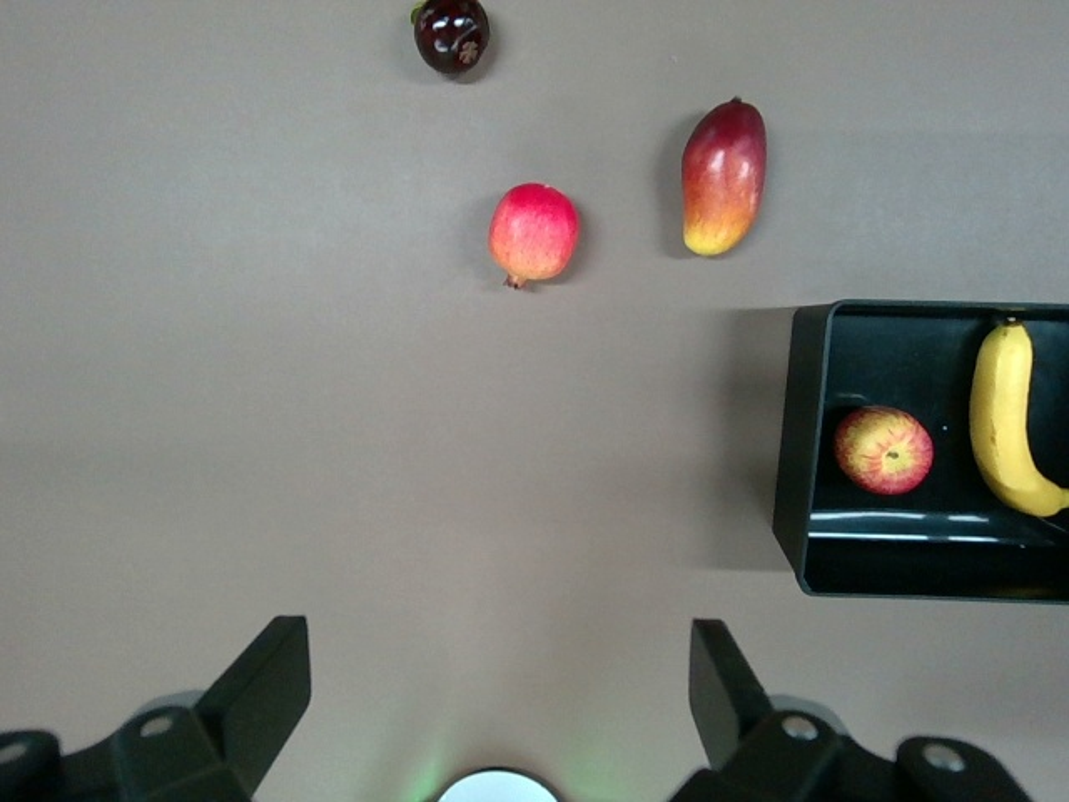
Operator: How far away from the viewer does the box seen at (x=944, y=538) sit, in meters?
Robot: The depth is 0.625 m.
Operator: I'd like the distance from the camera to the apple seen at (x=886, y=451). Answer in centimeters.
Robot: Roughly 54.2 cm from the viewpoint.
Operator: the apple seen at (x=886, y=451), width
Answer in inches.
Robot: The apple seen at (x=886, y=451): about 3.2 in.
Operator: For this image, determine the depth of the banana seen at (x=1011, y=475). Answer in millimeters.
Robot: I'd say 570 mm.
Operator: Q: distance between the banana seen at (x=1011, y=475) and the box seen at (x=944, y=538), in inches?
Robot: 3.6 in
